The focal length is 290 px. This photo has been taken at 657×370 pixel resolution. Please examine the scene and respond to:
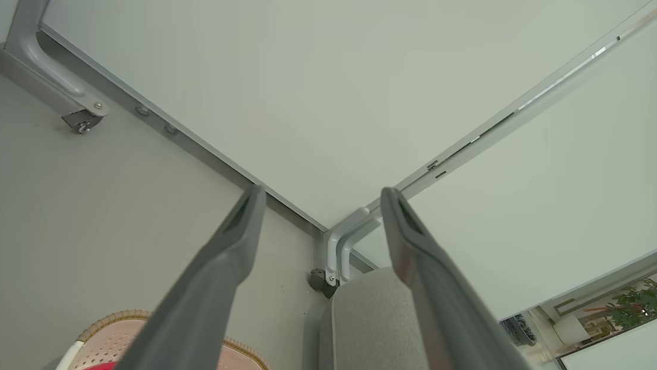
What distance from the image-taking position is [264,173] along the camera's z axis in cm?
84.3

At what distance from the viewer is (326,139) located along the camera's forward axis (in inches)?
31.08

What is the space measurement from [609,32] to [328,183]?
0.78 m

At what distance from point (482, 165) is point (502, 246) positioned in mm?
397

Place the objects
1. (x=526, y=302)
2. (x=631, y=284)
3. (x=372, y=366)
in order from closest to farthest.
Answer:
1. (x=372, y=366)
2. (x=526, y=302)
3. (x=631, y=284)

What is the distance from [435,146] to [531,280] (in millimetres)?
822

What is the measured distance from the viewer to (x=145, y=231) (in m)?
0.59

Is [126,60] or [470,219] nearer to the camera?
[126,60]

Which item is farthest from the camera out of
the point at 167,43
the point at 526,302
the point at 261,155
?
the point at 526,302

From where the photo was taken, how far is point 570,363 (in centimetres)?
332.0

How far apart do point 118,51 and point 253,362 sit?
707 millimetres

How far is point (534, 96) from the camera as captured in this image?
2.464 feet

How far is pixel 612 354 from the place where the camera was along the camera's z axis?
314.1 centimetres

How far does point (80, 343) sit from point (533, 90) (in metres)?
1.00

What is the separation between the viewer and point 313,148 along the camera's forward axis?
80.6cm

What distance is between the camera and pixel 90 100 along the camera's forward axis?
569mm

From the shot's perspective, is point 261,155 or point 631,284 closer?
point 261,155

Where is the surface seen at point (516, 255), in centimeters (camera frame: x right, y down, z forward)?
(70.6, 26.4, 110.8)

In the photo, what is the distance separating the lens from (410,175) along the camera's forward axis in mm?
879

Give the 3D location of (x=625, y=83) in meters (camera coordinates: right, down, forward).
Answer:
(0.766, -0.262, 0.734)

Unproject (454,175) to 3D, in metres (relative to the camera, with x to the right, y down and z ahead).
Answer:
(0.377, -0.029, 0.882)

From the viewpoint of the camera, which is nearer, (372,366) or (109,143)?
(372,366)

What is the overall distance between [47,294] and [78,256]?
0.08 metres
